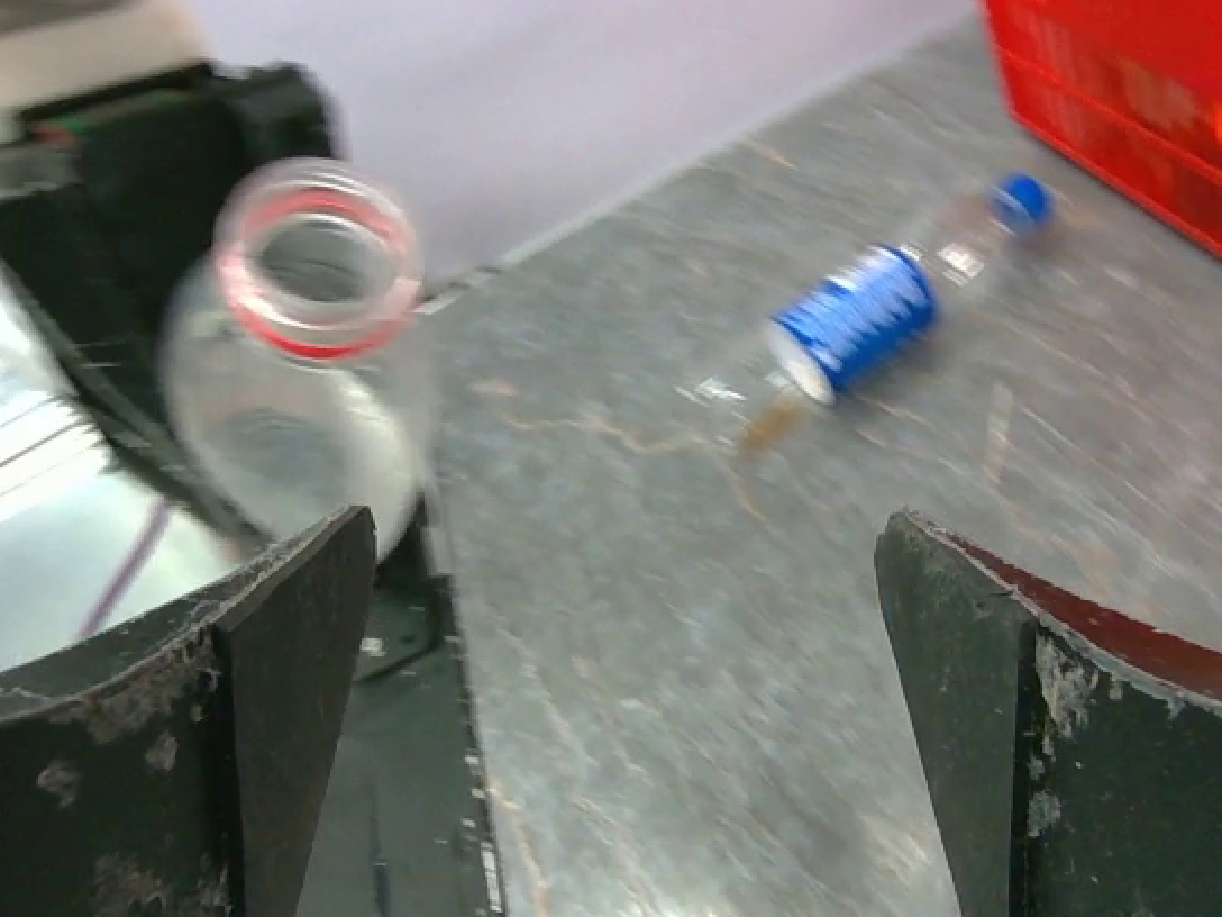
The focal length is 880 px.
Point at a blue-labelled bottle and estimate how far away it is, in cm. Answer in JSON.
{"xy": [946, 257], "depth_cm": 50.8}
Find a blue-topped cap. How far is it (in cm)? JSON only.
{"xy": [1023, 201], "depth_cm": 49.3}
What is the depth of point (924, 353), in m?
0.50
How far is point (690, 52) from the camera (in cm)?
73.7
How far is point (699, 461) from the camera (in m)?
0.52
